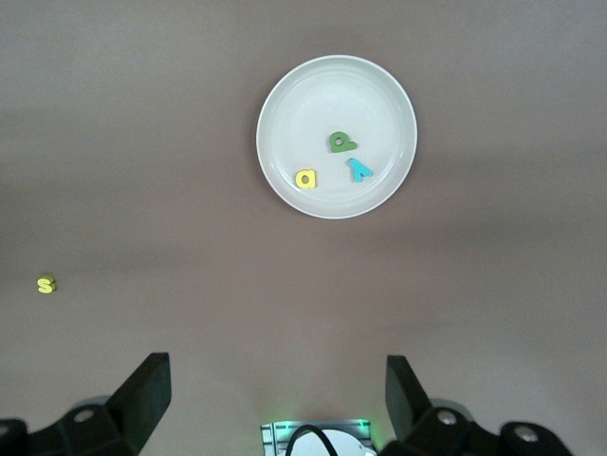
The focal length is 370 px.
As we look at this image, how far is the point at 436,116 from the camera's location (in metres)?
0.46

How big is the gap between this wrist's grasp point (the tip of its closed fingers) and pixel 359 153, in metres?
0.36

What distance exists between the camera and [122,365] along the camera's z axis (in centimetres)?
60.8

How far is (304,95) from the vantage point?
45.0 centimetres

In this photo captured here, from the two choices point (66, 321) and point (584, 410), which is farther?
point (584, 410)

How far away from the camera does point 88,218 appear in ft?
1.68

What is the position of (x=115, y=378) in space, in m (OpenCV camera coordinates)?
(-0.324, 0.253, 0.618)

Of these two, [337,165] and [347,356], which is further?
[347,356]

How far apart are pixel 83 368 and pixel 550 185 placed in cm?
77.2

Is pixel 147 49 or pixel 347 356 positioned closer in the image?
pixel 147 49

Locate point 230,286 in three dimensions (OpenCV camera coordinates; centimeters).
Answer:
(-11.3, 8.6, 55.3)

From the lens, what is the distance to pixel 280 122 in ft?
1.50

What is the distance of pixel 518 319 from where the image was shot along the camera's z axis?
1.890ft

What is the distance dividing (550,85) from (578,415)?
0.58 metres

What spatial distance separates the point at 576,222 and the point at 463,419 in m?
0.54

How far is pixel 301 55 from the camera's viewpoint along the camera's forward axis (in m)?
0.44

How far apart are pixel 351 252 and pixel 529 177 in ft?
0.86

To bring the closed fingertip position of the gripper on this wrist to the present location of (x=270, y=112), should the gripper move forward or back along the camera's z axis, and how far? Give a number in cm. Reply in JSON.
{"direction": "forward", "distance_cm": 28.3}

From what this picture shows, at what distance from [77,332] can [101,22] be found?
454mm

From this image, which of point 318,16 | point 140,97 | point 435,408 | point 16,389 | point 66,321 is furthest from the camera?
point 16,389

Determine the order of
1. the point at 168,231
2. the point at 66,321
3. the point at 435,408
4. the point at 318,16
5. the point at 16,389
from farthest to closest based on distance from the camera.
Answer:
the point at 16,389 → the point at 66,321 → the point at 168,231 → the point at 318,16 → the point at 435,408

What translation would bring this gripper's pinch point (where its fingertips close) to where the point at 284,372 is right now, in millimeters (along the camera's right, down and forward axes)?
(-26, 180, 450)

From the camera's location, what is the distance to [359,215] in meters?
0.51

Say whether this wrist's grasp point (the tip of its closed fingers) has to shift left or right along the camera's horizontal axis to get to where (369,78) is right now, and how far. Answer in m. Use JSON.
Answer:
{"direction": "right", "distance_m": 0.086}

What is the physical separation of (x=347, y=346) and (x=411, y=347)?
4.09 inches

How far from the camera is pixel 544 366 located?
611 mm

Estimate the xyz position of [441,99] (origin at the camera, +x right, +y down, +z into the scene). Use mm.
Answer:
(169, -163, 456)
